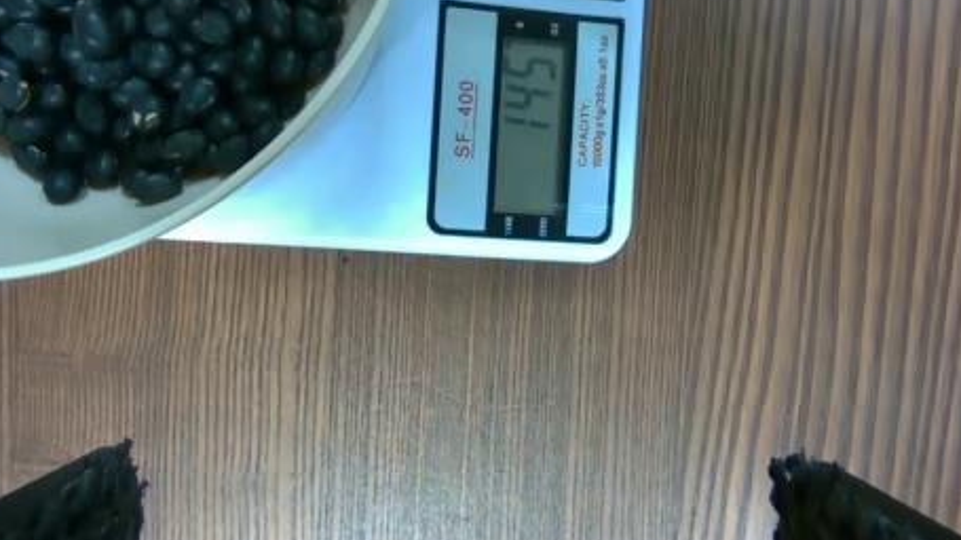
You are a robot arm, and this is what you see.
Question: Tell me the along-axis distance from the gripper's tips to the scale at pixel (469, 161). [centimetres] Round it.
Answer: 12 centimetres

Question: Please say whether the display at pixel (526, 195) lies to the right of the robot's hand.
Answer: Yes

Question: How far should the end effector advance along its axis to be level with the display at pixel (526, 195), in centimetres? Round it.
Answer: 12 centimetres

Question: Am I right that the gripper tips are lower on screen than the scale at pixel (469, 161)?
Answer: Yes

